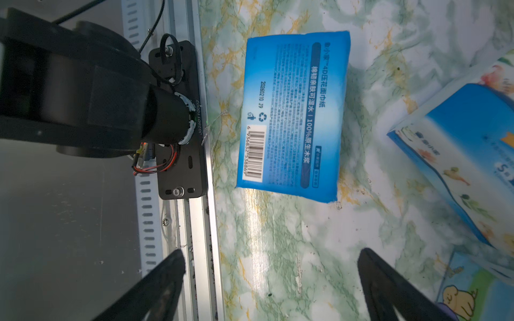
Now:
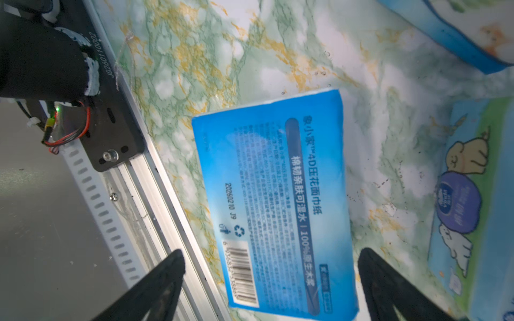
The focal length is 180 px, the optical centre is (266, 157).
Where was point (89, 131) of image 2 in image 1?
[168, 168]
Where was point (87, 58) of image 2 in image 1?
[190, 120]
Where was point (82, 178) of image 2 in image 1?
[143, 196]
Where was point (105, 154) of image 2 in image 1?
[175, 190]
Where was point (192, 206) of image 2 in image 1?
[227, 252]
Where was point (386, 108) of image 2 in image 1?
[402, 234]
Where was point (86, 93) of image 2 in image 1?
[180, 143]
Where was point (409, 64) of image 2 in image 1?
[425, 210]
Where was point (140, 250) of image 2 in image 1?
hidden
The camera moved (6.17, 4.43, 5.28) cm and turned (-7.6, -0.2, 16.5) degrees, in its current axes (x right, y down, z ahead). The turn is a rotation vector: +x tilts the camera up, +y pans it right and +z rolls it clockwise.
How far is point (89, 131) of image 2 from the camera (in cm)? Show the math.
Match in image 1: (168, 168)
Lens distortion: small
Without the rotation = (168, 168) rotated by (7.6, 0.2, -16.5) degrees = (173, 171)
Shift in x = 173 - 89 = 84 px
Pixels from centre = 173 - 266 = -93 px
Depth = (focal length * move right - pixels from centre * move ahead) / shift = (180 * 6.17 - (-93) * 5.28) / 84 = (1110.6 - (-491.04)) / 84 = 1601.64 / 84 = 19.1 cm
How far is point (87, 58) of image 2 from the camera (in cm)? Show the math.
Match in image 1: (190, 120)
Lens distortion: small, but non-square pixels can throw off triangulation
Depth: about 16.7 cm
